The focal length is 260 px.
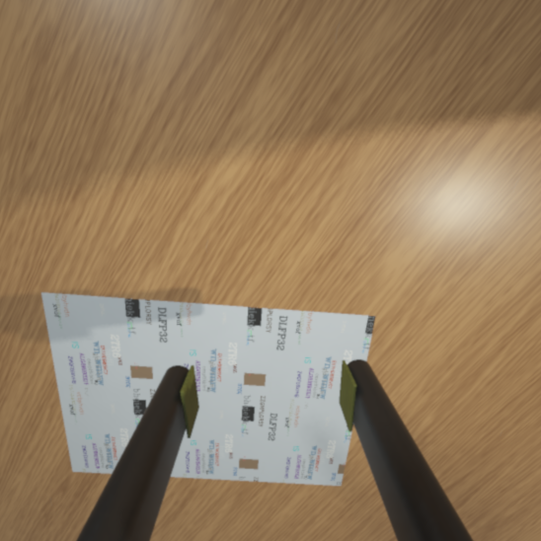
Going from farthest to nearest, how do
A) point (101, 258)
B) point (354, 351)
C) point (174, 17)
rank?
point (354, 351) > point (101, 258) > point (174, 17)

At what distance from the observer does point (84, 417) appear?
0.268 m

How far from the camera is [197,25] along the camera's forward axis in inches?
6.93

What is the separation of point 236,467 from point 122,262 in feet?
0.813

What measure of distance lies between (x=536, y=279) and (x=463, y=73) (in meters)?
0.181

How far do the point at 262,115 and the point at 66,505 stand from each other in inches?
18.19

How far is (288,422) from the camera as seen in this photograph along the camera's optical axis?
269 mm

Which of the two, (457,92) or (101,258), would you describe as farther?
(101,258)

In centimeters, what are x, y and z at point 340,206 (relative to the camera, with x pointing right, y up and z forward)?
(5.6, 5.1, 20.9)

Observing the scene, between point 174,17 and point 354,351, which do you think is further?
point 354,351

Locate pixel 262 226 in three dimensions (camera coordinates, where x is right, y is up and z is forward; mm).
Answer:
(-7, 36, 214)

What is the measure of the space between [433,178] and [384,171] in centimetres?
4.0

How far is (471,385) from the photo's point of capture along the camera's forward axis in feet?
0.842

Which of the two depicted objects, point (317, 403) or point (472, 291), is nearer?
point (472, 291)

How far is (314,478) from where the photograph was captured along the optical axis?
29.1cm

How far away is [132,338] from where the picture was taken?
242mm

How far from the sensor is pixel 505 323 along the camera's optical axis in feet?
0.780

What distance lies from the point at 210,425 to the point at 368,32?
14.15 inches

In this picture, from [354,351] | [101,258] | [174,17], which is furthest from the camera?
[354,351]

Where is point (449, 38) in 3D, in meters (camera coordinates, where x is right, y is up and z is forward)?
(0.123, 0.159, 0.178)

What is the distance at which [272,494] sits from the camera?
0.298 m

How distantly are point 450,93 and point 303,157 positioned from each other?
0.113m

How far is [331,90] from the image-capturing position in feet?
0.612
